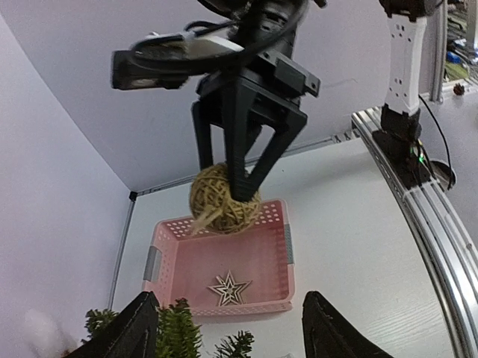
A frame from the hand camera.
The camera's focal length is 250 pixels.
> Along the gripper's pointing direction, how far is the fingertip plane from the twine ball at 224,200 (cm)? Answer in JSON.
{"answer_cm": 8.8}
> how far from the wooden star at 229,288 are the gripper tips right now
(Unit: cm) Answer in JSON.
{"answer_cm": 42.1}
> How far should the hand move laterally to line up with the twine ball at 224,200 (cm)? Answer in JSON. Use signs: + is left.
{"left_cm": 0.5}
